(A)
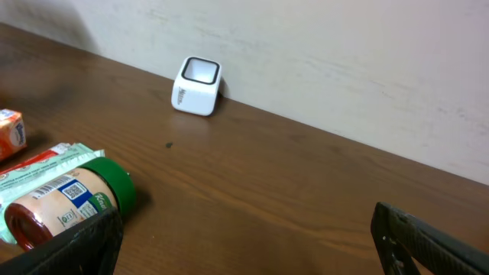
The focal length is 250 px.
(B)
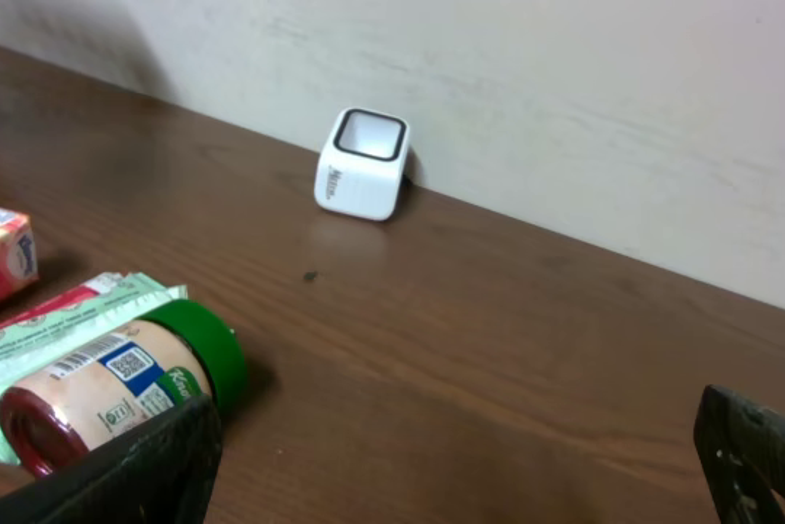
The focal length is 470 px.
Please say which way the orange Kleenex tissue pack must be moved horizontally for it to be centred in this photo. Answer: right
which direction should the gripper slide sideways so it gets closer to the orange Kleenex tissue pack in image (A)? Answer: left
